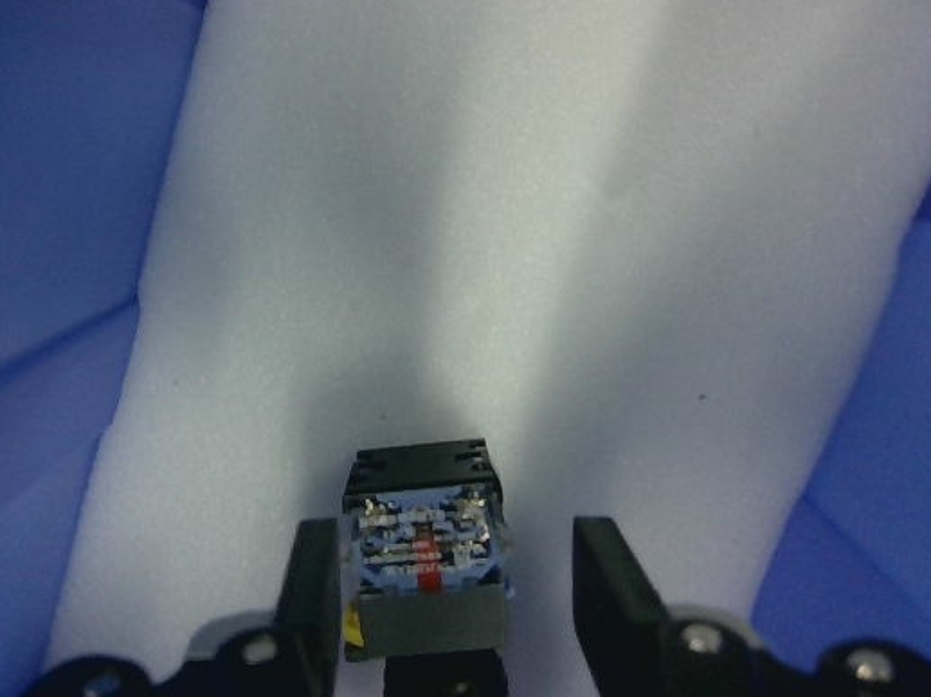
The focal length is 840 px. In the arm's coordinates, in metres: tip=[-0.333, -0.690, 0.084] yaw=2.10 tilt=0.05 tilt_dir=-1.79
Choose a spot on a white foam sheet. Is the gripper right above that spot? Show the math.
White foam sheet: pixel (559, 146)
Going straight down, the gripper lands at: (451, 518)
Error right in the picture ~ 0.027 m
Error up in the picture ~ 0.082 m
Picture right, in the arm's axes = (cos(yaw), sin(yaw)) = (cos(2.10), sin(2.10)) = (-0.505, 0.863)
Picture up, in the arm's axes = (-sin(yaw), cos(yaw)) = (-0.863, -0.505)
Move = error right * picture right + error up * picture up = 0.027 * (-0.505, 0.863) + 0.082 * (-0.863, -0.505) = (-0.084, -0.018) m
New position = tip + move = (-0.333, -0.690) + (-0.084, -0.018) = (-0.417, -0.708) m
Distance to move = sqrt((-0.084)**2 + (-0.018)**2) = 0.086 m
Lined up (within 0.02 m)? 0.086 >= 0.02, so no
